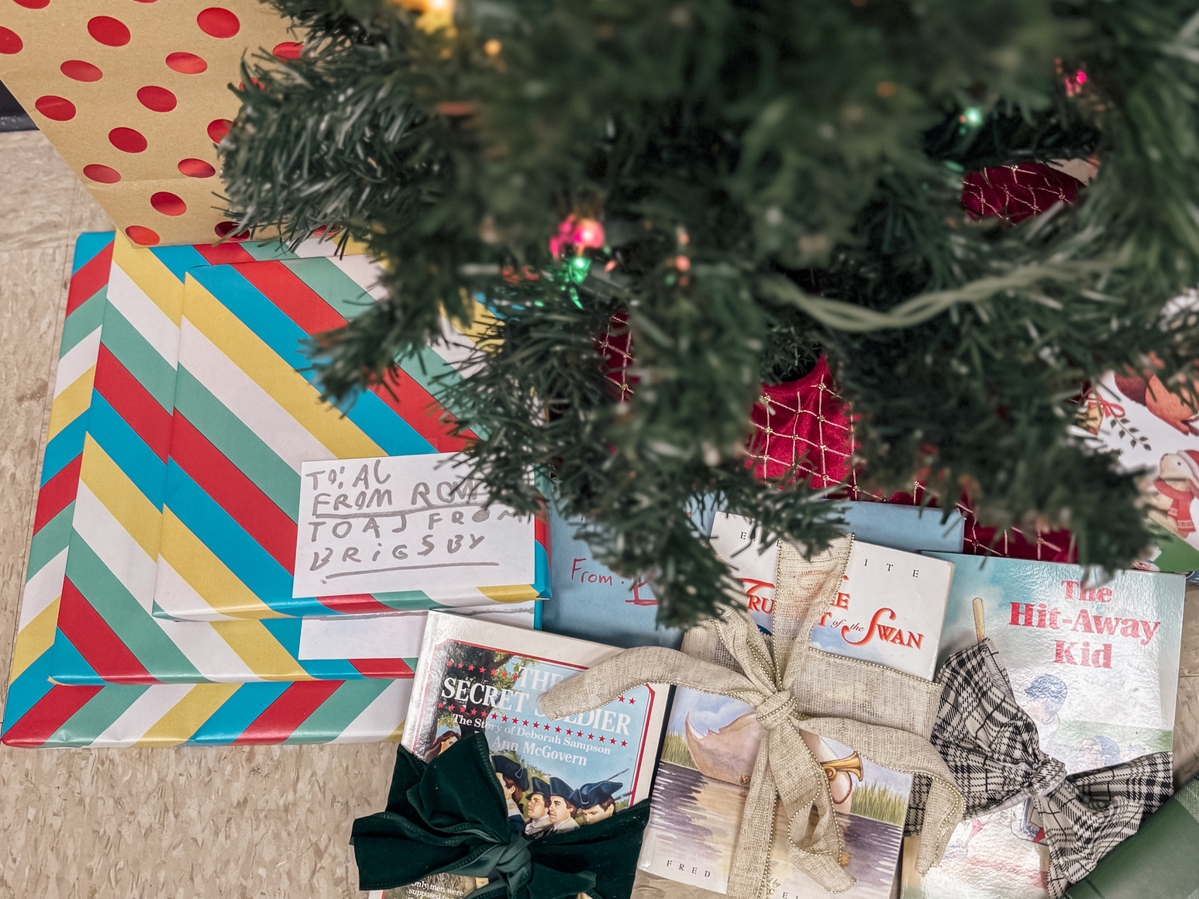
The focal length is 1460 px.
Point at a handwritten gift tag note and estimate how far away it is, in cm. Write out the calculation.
Pixel: (408, 532)
Edges: (298, 517), (532, 549)
Size in the image = sqrt((532 - 298)**2 + (549 - 517)**2) = 236 px
Real size ~ 12.8 cm
Depth = focal length * real size / size in the image = 1460 * 12.8 / 236 = 79.2 cm
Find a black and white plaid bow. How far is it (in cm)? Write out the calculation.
Pixel: (1025, 768)
Edges: (942, 692), (1126, 838)
Size in the image = sqrt((1126 - 942)**2 + (838 - 692)**2) = 235 px
Real size ~ 11.8 cm
Depth = focal length * real size / size in the image = 1460 * 11.8 / 235 = 73.3 cm
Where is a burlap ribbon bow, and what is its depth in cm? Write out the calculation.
Pixel: (787, 712)
Edges: (687, 634), (947, 838)
Size in the image = sqrt((947 - 687)**2 + (838 - 634)**2) = 330 px
Real size ~ 16.6 cm
Depth = focal length * real size / size in the image = 1460 * 16.6 / 330 = 73.4 cm
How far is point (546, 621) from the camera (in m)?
0.79
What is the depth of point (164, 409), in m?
0.84
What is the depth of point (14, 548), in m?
0.85
